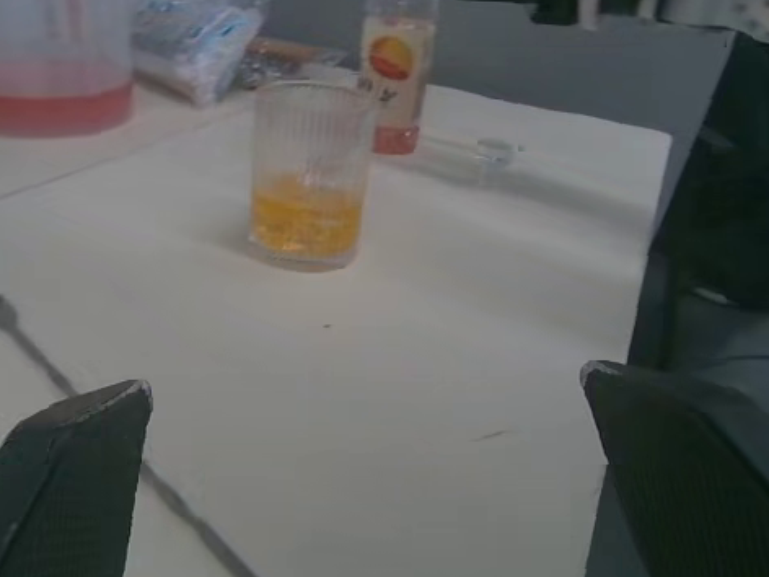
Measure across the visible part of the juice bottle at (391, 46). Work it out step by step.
Actual size ≈ 5.8 cm
Opposite edges: (362, 43), (431, 51)
Size in the image = sqrt((431 - 362)^2 + (51 - 43)^2) = 69 px
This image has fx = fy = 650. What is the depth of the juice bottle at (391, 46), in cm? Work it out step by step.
Depth = focal length * actual size / size in the image = 650 * 5.8 / 69 = 54.6 cm
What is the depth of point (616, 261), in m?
0.425
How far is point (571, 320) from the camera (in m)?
0.356
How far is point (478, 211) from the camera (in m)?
0.474
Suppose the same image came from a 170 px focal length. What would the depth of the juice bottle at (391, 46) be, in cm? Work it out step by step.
Depth = focal length * actual size / size in the image = 170 * 5.8 / 69 = 14.3 cm
